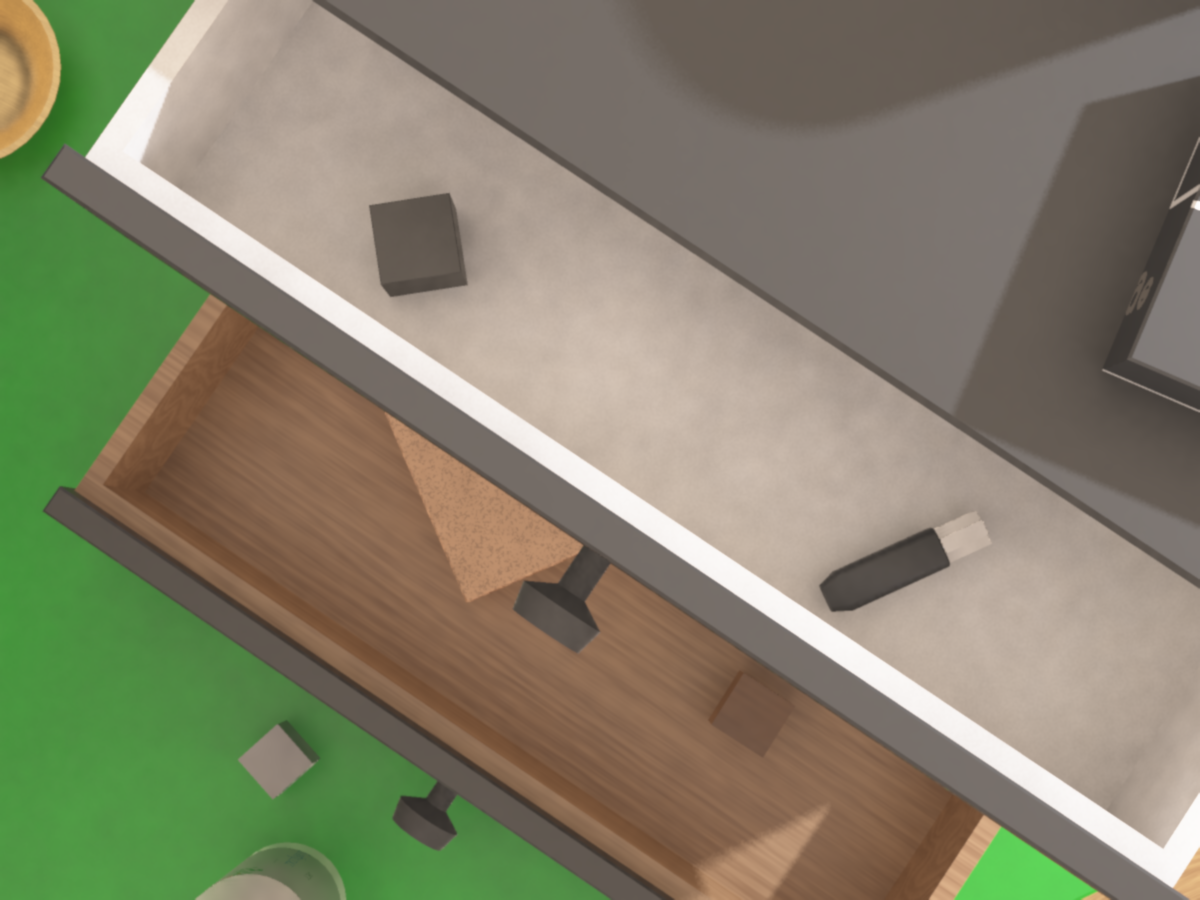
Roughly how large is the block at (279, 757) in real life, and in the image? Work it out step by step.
Physical size ≈ 2.6 cm
Opposite edges: (255, 779), (302, 738)
Apparent size = √((302 − 255)² + (779 − 738)²) = 62 px
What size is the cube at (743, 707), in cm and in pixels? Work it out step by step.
Physical size ≈ 2.8 cm
Opposite edges: (723, 695), (779, 731)
Apparent size = √((779 − 723)² + (731 − 695)²) = 67 px
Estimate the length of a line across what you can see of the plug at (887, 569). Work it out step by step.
Physical size ≈ 5.6 cm
Opposite edges: (825, 598), (984, 526)
Apparent size = √((984 − 825)² + (598 − 526)²) = 175 px
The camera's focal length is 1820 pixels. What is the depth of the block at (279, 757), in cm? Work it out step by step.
Distance = focal length × physical size ÷ apparent size = 1820 × 2.6 ÷ 62 = 76.3 cm
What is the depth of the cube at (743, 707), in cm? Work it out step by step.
Distance = focal length × physical size ÷ apparent size = 1820 × 2.8 ÷ 67 = 76.1 cm
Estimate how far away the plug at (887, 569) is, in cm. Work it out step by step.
Distance = focal length × physical size ÷ apparent size = 1820 × 5.6 ÷ 175 = 58.2 cm
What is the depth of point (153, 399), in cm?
72.5
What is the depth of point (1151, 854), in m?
0.516
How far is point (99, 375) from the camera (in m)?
0.807
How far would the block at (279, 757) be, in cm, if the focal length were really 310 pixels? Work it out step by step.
Distance = focal length × physical size ÷ apparent size = 310 × 2.6 ÷ 62 = 13.0 cm
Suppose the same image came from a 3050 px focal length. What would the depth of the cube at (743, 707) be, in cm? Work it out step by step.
Distance = focal length × physical size ÷ apparent size = 3050 × 2.8 ÷ 67 = 127.5 cm
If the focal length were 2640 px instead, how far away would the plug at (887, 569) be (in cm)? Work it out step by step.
Distance = focal length × physical size ÷ apparent size = 2640 × 5.6 ÷ 175 = 84.5 cm
